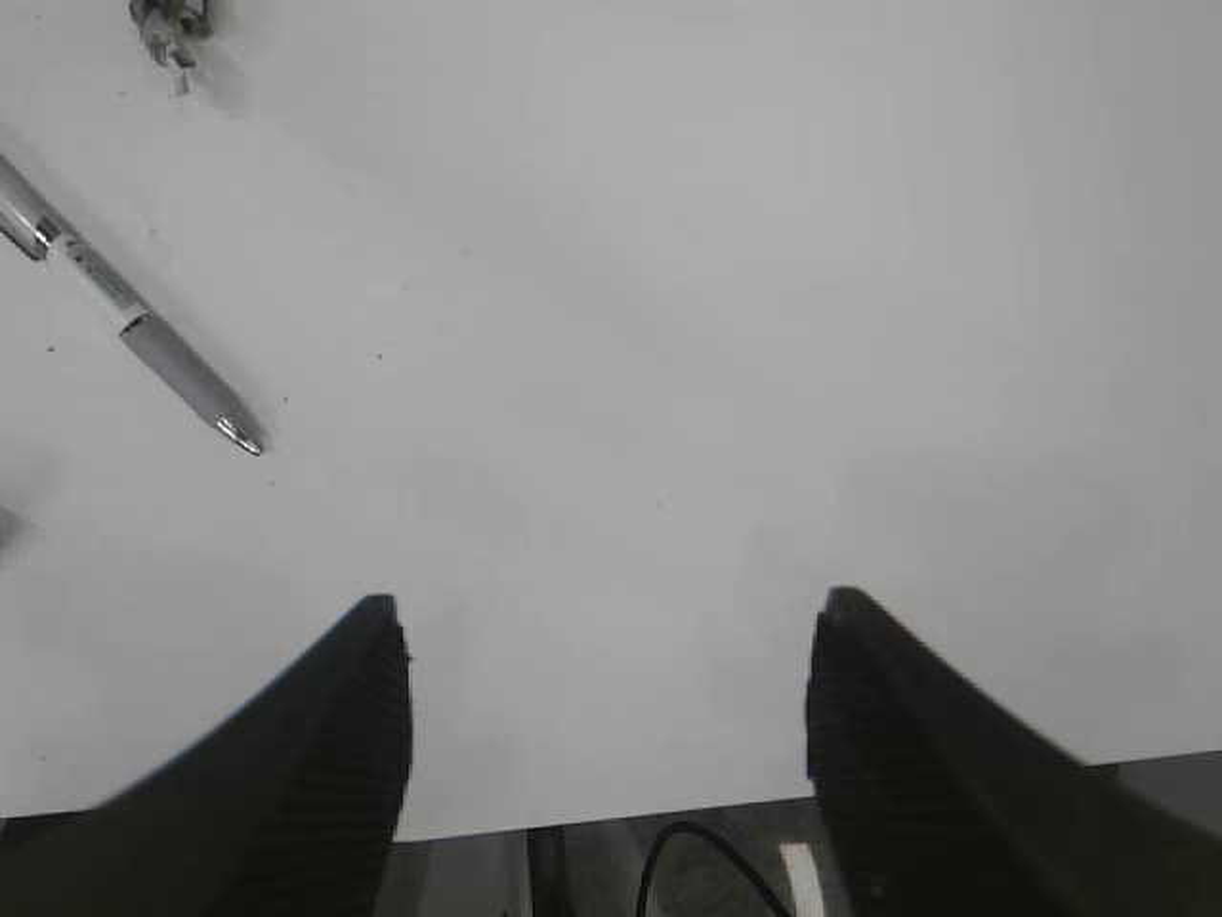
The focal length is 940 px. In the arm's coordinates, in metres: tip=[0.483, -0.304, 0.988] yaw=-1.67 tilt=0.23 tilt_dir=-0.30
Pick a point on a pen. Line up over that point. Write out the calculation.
Pen: pixel (161, 356)
Where the gripper would land: (567, 377)
Gap right in the picture ≈ -0.128 m
Gap up in the picture ≈ 0.009 m
Picture right, in the arm's axes = (cos(yaw), sin(yaw)) = (cos(-1.67), sin(-1.67)) = (-0.099, -0.995)
Picture up, in the arm's axes = (-sin(yaw), cos(yaw)) = (0.995, -0.099)
Move = gap right · picture right + gap up · picture up = -0.128 · (-0.099, -0.995) + 0.009 · (0.995, -0.099) = (0.022, 0.126) m
Goal = tip + move = (0.483, -0.304) + (0.022, 0.126) = (0.505, -0.178) m
Length of the move = √(0.022² + 0.126²) = 0.128 m
Lined up before moving (within 0.02 m)? 0.128 ≥ 0.02, so no
